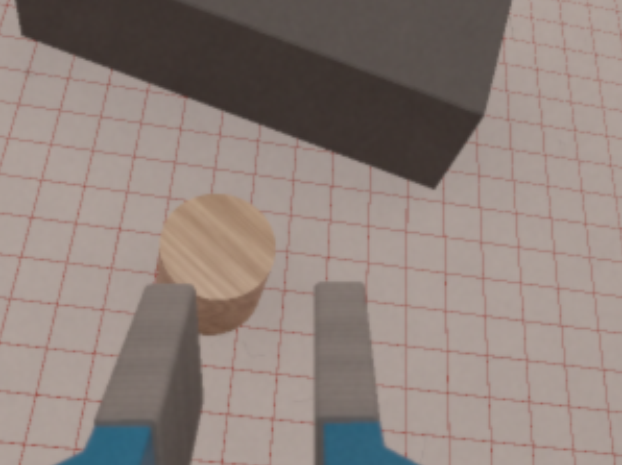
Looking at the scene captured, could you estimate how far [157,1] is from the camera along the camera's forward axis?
261mm

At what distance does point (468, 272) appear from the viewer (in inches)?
11.64

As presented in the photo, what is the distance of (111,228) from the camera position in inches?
10.91

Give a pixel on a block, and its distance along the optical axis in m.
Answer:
[257,5], 0.263 m

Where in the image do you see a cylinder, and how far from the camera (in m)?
[218,257], 0.244 m

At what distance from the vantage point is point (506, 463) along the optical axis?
268mm

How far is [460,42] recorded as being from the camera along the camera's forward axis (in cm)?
27.2

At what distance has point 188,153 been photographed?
0.967 feet

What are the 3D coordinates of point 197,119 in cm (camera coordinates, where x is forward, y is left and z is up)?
(30.1, 4.2, 4.2)

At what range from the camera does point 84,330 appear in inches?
10.29

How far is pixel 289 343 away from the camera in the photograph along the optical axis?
0.272 meters
